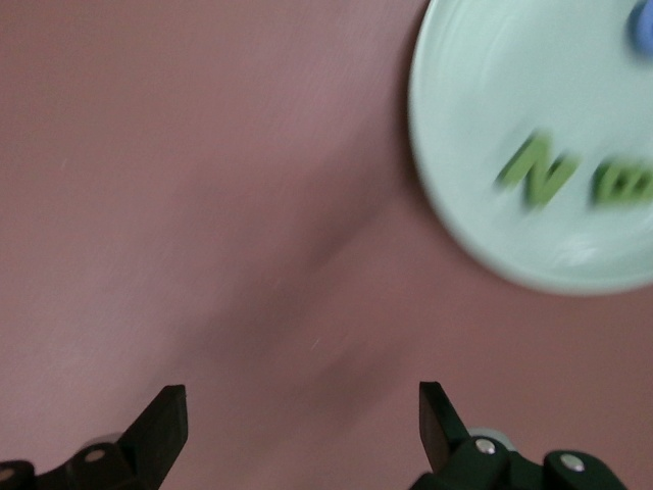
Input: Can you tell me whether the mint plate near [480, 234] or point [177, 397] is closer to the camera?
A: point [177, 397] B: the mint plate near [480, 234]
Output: A: point [177, 397]
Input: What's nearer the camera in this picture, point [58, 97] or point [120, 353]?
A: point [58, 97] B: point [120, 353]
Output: A: point [58, 97]
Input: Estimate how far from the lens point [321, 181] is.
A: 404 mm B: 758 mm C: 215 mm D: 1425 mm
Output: C: 215 mm
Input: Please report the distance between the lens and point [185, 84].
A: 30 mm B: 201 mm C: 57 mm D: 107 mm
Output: B: 201 mm
